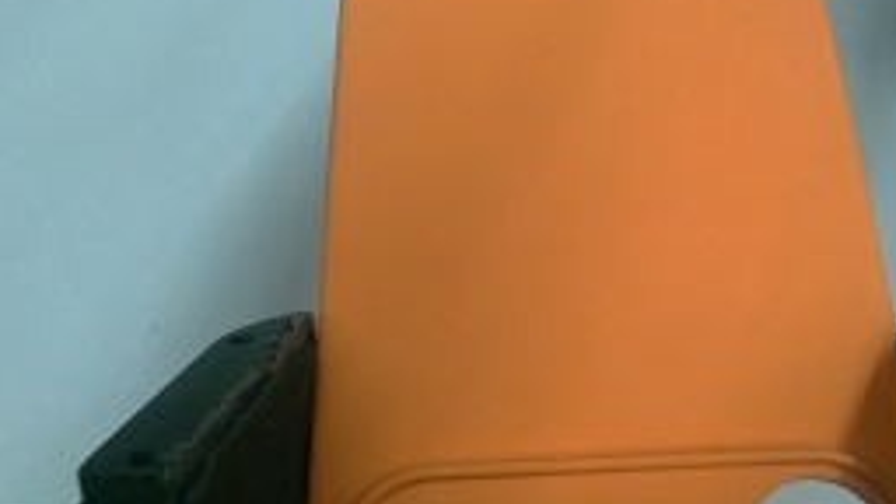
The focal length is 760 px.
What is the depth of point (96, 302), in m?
0.18
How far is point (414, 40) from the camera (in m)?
0.10
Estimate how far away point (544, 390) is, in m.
0.08
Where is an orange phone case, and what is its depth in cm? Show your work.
Pixel: (610, 358)
Edge pixels: (320, 311), (890, 311)
Size in the image = 890 − 320 = 570 px
Actual size ≈ 6.6 cm
Depth = focal length × actual size / size in the image = 760 × 6.6 / 570 = 8.8 cm
